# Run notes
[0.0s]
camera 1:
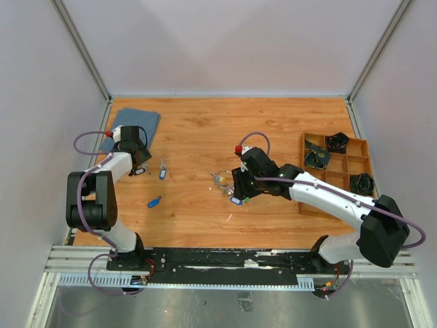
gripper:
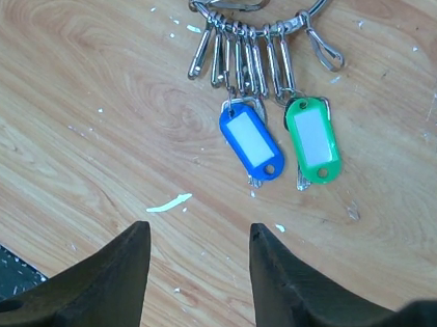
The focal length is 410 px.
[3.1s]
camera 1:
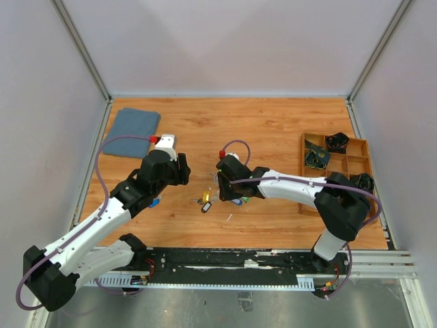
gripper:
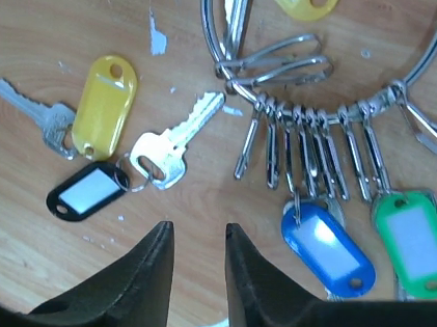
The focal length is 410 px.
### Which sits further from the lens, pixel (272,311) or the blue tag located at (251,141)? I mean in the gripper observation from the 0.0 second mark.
The blue tag located at (251,141).

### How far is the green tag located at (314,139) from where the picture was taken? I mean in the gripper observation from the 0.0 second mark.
Roughly 22.2 cm.

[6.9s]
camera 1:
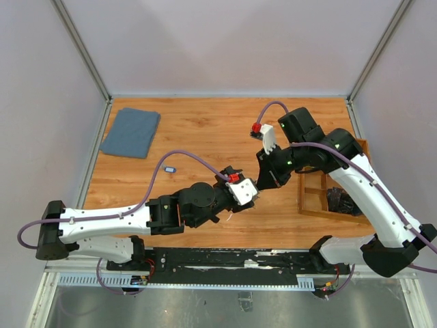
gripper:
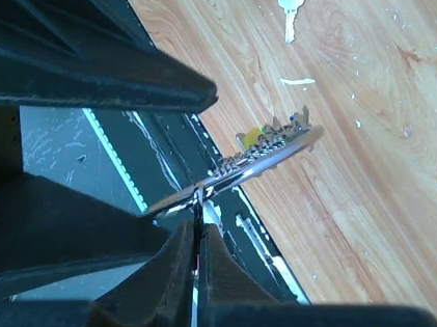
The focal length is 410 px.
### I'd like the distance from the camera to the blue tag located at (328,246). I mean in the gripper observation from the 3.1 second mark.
Roughly 16.7 cm.

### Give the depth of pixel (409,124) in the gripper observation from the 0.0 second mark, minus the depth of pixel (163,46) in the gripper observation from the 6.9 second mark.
-24.3 cm.

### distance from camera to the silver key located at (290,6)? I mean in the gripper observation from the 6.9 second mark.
Roughly 39.2 cm.

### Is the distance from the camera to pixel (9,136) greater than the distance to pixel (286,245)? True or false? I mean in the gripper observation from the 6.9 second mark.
False.

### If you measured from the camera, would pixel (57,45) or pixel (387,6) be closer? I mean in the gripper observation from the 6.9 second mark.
Pixel (57,45).

